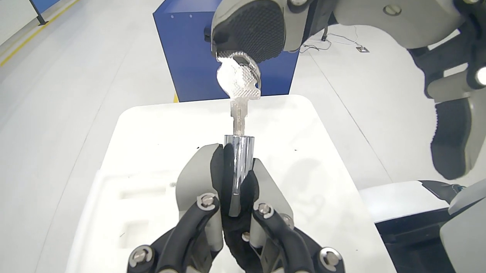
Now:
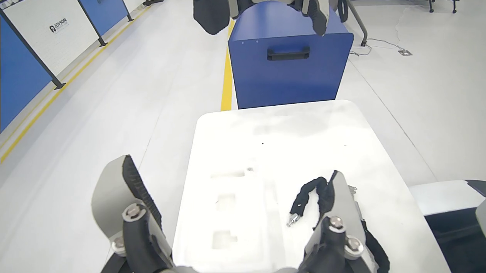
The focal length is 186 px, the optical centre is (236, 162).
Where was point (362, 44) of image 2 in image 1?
[322, 39]
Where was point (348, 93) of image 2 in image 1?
[304, 88]
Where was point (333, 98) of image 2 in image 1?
[286, 92]
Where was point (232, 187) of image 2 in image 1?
[146, 210]
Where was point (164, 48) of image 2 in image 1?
[113, 28]
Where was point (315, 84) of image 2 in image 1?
[265, 75]
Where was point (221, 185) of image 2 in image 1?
[132, 208]
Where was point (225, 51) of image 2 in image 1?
hidden
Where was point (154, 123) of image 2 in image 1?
[94, 116]
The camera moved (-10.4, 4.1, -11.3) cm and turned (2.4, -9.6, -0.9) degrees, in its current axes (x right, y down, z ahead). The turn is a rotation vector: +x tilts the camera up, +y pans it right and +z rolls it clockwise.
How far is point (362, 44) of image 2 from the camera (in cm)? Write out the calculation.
Same point in image 1: (322, 39)
Lens distortion: too large to triangulate
Estimated depth ≈ 214.9 cm
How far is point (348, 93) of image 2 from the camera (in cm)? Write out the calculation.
Same point in image 1: (304, 88)
Lens distortion: small
Without the rotation = (304, 88) rotated by (-2.4, 9.6, 0.9) degrees = (342, 93)
Shift in x = 342 - 348 = -6 px, too small to triangulate
Estimated depth ≈ 166.3 cm
